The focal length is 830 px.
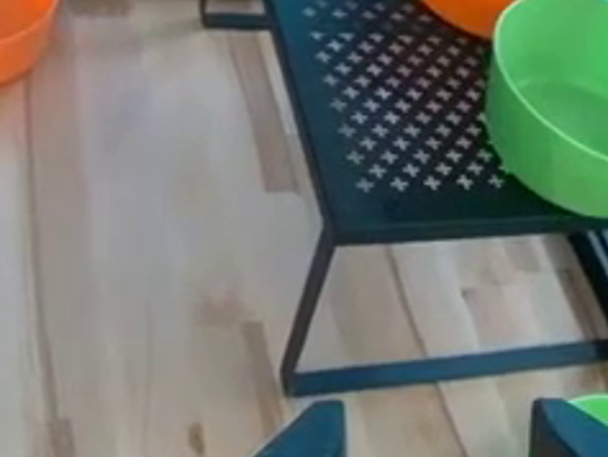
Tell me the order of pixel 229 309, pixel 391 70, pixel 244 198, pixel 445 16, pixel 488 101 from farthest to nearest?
pixel 244 198
pixel 229 309
pixel 445 16
pixel 391 70
pixel 488 101

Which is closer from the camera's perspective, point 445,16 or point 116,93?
point 445,16

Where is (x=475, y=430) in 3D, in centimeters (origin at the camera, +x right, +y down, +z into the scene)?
(10.0, 11.7, 47.0)

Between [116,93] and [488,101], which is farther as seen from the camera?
[116,93]

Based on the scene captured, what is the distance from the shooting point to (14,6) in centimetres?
59.7

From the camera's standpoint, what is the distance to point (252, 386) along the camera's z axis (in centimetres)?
46.2

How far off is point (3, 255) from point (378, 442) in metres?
0.235

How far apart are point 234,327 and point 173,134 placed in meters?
0.153

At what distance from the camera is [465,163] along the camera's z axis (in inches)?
15.07

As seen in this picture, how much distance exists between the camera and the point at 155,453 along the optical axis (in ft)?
1.406

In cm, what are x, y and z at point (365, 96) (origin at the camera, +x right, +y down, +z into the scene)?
(3.0, -6.1, 39.8)

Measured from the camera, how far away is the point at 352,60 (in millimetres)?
412

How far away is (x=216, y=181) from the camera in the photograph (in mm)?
551

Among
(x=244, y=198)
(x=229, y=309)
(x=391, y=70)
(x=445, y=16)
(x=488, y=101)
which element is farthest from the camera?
(x=244, y=198)

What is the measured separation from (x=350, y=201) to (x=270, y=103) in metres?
0.264

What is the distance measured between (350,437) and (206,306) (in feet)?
0.371

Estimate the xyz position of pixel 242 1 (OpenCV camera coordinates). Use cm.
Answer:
(-4.5, -17.4, 66.9)

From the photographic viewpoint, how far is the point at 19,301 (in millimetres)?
470

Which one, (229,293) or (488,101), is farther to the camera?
(229,293)

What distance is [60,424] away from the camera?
429mm

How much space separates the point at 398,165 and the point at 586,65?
0.125m

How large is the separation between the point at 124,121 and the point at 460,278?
243mm

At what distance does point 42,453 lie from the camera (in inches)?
16.46
